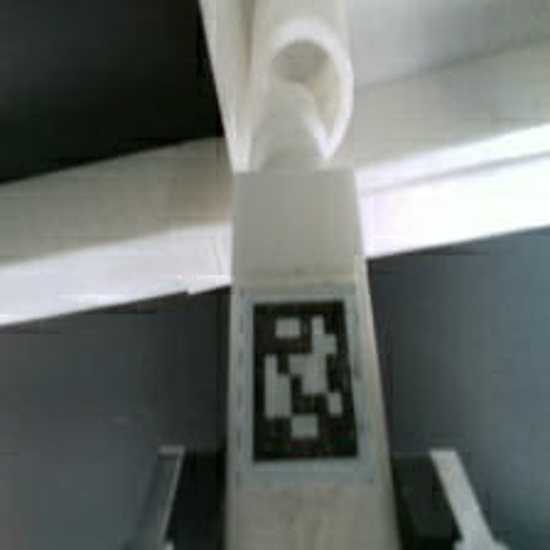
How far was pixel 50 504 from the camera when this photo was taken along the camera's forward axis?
1.110 ft

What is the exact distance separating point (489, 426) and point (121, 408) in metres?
0.261

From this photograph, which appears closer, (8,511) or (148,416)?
(148,416)

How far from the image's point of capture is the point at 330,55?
0.378ft

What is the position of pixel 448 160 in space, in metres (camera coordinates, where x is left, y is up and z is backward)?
(-0.058, 0.021, -0.134)

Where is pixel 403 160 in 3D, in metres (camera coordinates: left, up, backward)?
(-0.043, 0.021, -0.135)

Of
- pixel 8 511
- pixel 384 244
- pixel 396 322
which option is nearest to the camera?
pixel 384 244

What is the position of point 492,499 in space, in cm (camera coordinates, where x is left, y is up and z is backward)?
(-18.6, -11.2, -33.9)

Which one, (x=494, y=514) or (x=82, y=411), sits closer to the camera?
(x=82, y=411)

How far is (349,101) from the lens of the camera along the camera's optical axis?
120 mm

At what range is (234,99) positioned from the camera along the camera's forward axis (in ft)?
0.403

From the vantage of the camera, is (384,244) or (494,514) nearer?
(384,244)

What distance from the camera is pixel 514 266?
0.206m

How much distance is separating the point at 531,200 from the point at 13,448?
1.120 ft

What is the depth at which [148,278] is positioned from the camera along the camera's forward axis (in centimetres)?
16.1

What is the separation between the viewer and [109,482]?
0.319 meters

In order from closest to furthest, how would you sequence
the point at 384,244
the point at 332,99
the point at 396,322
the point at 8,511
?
the point at 332,99 → the point at 384,244 → the point at 396,322 → the point at 8,511

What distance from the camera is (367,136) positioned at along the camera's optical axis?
5.55 inches

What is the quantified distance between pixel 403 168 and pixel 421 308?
99mm

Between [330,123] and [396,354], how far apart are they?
13.8 cm

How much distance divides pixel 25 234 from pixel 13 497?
0.239 meters

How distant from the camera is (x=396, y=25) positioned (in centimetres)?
14.0

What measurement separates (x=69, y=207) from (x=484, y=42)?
16.8 centimetres
